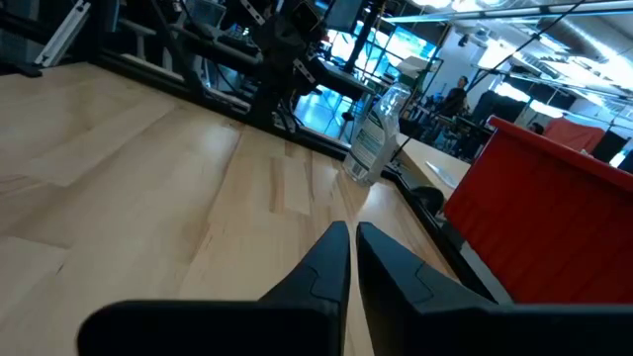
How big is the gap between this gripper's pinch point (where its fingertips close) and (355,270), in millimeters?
305

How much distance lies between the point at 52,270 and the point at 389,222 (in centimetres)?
47.2

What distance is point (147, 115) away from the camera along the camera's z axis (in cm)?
54.0

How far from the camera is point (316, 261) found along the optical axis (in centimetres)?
7.6

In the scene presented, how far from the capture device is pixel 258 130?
28.55 inches

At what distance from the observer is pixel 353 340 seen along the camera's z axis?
0.981 feet

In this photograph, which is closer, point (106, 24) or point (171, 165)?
point (171, 165)

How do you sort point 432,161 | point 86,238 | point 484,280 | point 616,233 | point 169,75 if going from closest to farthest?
point 86,238 < point 616,233 < point 484,280 < point 169,75 < point 432,161

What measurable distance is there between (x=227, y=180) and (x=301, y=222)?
122 millimetres

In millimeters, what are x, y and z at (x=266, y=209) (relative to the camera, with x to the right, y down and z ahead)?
(-70, 41, 440)

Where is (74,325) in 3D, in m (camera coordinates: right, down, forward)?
(-0.159, 0.096, 0.208)

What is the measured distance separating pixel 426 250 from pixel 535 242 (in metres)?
0.160

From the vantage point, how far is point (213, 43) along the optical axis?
26.14 inches

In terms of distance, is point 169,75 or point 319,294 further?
point 169,75

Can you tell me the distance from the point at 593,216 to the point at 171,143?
566 mm

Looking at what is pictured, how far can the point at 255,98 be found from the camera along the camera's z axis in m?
0.702

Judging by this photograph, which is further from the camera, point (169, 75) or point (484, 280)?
point (169, 75)

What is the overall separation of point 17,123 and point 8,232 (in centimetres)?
19.7

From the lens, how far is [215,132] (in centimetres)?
60.3

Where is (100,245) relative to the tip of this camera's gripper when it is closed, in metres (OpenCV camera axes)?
(-0.195, 0.038, 0.161)

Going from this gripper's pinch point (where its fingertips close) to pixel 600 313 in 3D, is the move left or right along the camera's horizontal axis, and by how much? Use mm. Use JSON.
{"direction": "right", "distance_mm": 21}

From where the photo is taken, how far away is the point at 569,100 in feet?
15.555

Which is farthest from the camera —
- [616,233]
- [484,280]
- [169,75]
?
[169,75]

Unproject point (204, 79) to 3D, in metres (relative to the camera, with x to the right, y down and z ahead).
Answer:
(-0.258, -0.227, 0.727)

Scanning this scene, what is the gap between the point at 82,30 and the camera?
600 millimetres

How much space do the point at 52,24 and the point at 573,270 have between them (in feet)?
2.991

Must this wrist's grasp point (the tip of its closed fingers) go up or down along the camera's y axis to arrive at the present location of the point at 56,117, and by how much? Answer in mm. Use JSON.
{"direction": "up", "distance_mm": 100}
